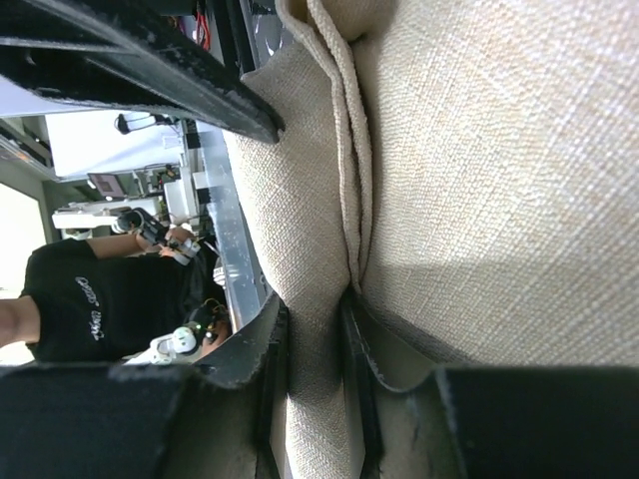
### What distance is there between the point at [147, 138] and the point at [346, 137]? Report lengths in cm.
275

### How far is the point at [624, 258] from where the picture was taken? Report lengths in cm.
5

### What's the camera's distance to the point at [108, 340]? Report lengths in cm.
80

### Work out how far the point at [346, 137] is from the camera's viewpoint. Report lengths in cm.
11

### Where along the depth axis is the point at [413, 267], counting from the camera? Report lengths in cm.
11

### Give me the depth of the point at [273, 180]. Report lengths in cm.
11

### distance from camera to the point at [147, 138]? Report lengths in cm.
252

